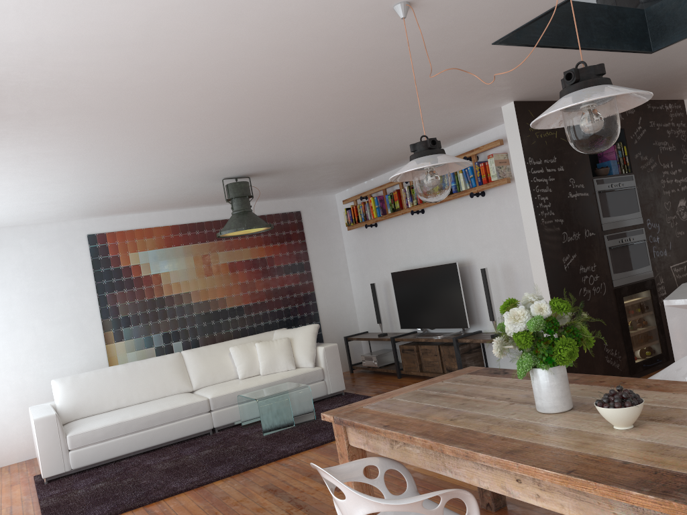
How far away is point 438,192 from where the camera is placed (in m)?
2.58

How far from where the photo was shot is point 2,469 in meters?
6.08

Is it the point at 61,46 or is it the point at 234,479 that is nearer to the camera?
the point at 61,46

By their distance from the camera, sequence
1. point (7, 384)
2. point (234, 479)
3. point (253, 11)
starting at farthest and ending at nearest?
point (7, 384)
point (234, 479)
point (253, 11)

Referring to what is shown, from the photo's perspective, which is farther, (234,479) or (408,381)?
(408,381)

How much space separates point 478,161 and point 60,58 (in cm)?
413

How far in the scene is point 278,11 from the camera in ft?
8.26

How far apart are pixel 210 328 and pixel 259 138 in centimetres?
352

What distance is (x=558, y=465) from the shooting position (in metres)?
1.66

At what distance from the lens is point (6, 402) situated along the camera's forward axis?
6290 mm

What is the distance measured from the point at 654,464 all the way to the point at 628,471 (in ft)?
0.25

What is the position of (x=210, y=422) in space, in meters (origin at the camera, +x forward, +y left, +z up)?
(5.89, 1.32, -1.63)

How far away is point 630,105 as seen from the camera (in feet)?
6.49

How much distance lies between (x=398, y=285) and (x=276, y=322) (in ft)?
5.83

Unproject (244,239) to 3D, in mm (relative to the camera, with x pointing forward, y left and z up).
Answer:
(7799, 1297, 233)

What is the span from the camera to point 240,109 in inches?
149

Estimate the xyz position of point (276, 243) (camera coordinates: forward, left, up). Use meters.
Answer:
(8.02, 0.91, 0.19)

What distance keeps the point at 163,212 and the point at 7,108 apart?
4.30m

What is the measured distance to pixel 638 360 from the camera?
5258mm

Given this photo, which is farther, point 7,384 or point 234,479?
point 7,384

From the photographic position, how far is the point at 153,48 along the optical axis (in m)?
2.66

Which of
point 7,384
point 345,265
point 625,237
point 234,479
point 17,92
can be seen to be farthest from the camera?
point 345,265

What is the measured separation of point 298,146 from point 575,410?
11.6 ft
